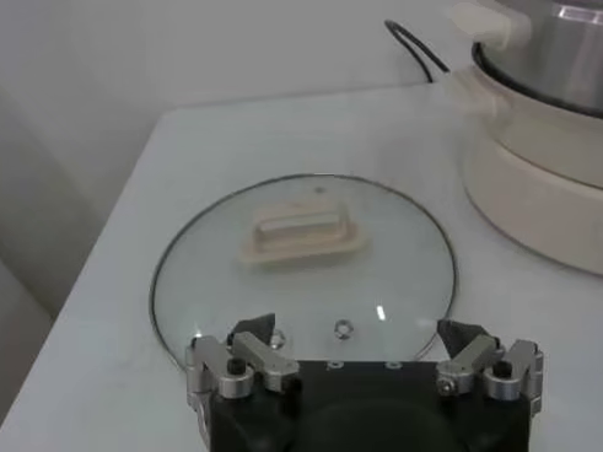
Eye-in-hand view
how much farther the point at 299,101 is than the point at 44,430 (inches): 14.3
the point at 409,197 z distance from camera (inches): 17.3
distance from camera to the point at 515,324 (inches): 11.9
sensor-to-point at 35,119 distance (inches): 25.0
